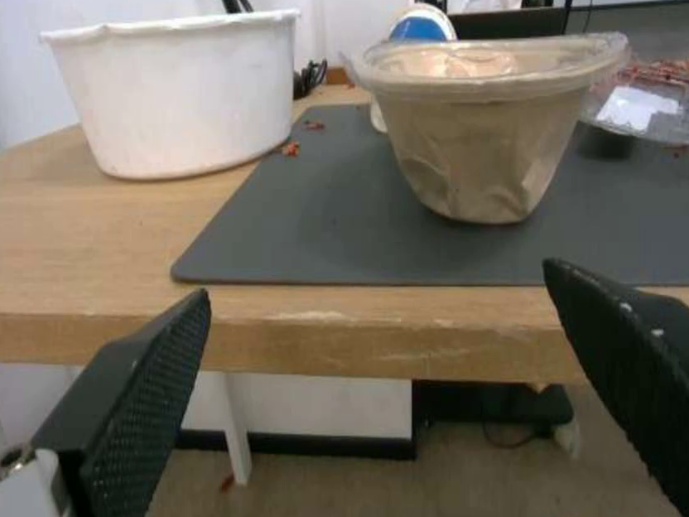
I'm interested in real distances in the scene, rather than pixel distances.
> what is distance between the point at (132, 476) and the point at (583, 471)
Close to 117.8 centimeters.
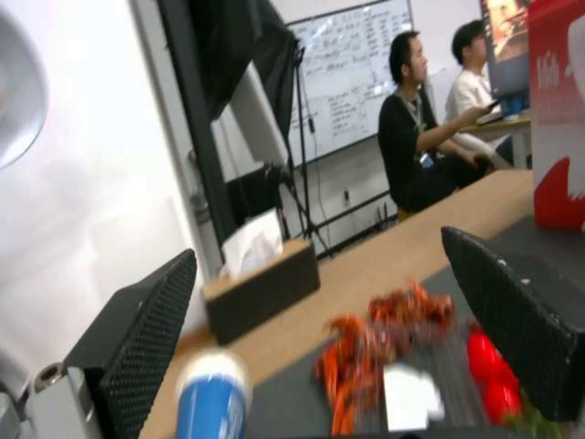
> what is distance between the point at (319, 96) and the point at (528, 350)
Close to 267.1 centimeters.
